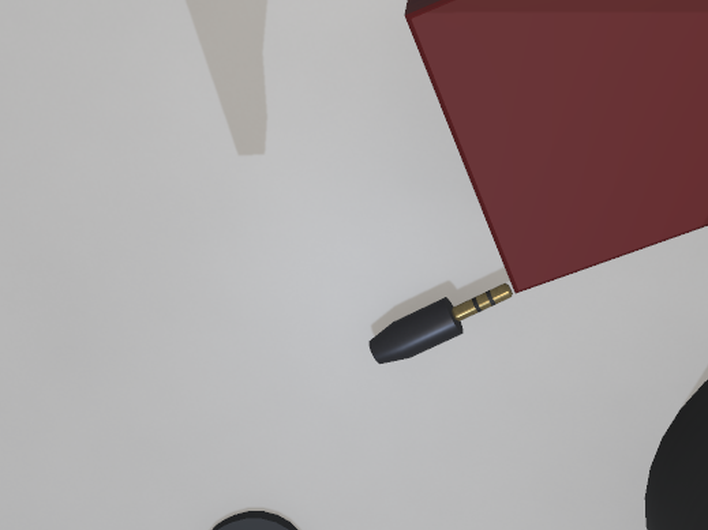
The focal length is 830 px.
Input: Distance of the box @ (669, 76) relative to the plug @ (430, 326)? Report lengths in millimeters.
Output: 79 millimeters.
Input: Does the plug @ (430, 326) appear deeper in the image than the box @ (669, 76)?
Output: Yes.
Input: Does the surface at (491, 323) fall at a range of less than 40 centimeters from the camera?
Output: Yes.
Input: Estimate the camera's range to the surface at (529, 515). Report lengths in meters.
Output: 0.212 meters.
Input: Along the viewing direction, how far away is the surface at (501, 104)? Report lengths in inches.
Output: 5.0 inches.
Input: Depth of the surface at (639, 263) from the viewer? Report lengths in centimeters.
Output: 18.3 centimeters.
